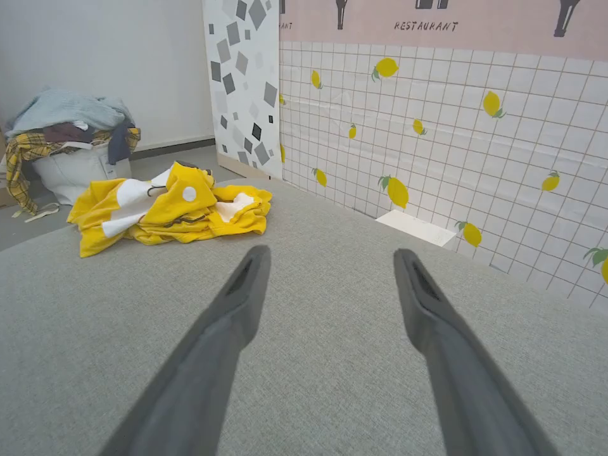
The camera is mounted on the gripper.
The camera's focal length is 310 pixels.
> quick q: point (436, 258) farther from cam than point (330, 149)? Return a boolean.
false
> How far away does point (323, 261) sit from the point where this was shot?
Point (323, 261) sits about 382mm away.
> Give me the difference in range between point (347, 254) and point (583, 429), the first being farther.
Around 192mm, I think.
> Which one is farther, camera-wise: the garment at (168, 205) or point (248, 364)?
The garment at (168, 205) is farther.
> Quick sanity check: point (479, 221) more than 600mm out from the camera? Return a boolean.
true
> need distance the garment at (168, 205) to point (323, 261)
Just about 204mm.
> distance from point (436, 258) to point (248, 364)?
~271mm
